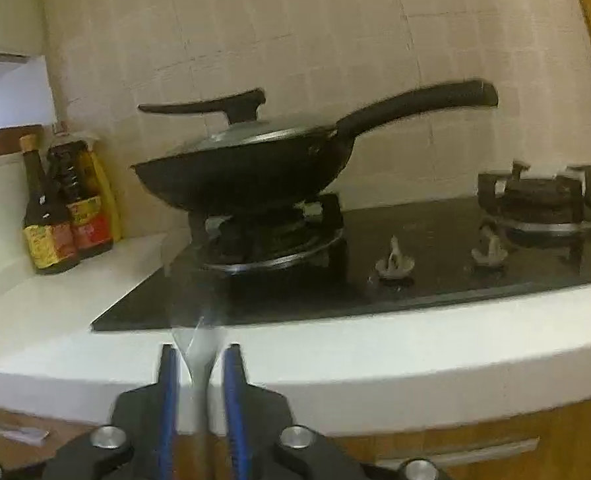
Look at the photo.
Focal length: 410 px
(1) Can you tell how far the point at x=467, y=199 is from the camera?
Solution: 66.1 cm
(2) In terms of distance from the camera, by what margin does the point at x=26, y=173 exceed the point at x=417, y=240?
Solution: 14.3 cm
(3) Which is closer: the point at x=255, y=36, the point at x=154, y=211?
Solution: the point at x=255, y=36
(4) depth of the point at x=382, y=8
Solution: 71.3 cm
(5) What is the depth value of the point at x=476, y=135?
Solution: 76.0 cm
